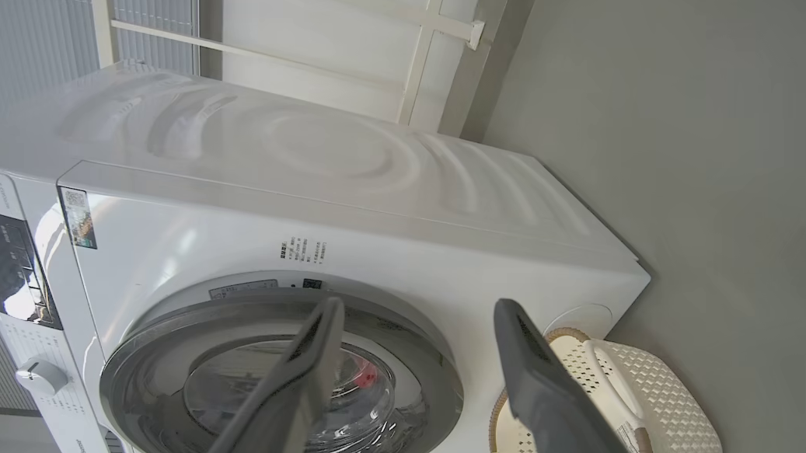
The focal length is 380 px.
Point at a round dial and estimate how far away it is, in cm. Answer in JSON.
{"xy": [40, 374], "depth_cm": 48.1}
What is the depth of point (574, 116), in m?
0.790
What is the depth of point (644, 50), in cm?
62.6
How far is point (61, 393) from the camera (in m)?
0.518
